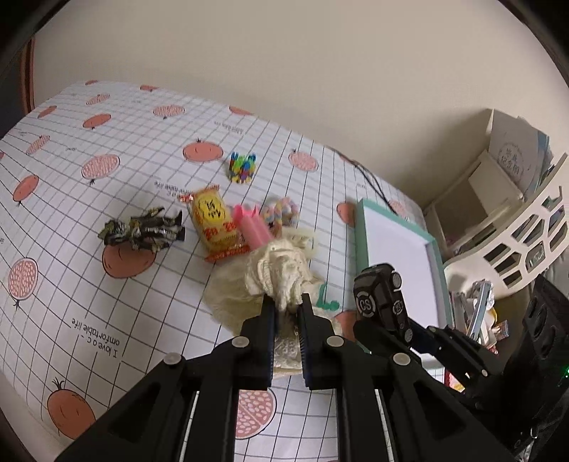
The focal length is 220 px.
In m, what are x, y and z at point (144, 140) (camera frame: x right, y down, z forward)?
(-0.247, -0.184, 0.298)

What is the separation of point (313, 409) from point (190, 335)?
0.517ft

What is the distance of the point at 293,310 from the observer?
10.6 centimetres

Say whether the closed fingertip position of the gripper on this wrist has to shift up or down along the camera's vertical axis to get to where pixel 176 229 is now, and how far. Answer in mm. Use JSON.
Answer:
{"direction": "up", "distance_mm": 52}

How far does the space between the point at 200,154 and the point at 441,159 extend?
0.632 metres

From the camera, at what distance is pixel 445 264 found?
0.412 meters

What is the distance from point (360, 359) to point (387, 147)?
607 millimetres

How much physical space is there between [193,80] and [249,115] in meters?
0.226

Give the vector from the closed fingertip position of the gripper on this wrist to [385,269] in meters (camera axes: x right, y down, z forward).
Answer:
(0.070, -0.018, 0.006)

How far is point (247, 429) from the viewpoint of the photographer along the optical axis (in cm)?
15.8

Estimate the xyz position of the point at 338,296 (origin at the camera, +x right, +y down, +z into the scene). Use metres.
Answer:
(0.074, 0.071, 0.285)

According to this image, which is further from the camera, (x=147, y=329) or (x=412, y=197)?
(x=412, y=197)

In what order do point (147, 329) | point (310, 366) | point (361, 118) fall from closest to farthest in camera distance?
point (310, 366), point (147, 329), point (361, 118)

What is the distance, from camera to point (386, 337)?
11.8 centimetres

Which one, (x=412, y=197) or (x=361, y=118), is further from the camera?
(x=412, y=197)

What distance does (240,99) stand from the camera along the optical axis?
492 mm

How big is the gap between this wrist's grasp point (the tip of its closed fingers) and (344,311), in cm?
17.6

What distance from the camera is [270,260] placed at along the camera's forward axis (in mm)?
108

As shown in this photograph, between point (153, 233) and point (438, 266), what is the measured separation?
1.695 ft

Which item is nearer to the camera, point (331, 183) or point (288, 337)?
point (288, 337)

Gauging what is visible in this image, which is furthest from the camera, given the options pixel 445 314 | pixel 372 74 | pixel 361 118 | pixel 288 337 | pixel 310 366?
pixel 361 118

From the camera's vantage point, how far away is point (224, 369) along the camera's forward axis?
0.063 metres

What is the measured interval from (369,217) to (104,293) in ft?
1.432

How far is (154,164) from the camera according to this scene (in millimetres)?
282

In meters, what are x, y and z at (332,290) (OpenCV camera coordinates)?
(0.066, 0.063, 0.287)

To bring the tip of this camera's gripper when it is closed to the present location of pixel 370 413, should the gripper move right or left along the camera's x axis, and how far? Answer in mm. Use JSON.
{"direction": "right", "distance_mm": 24}

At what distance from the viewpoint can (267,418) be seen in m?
0.172
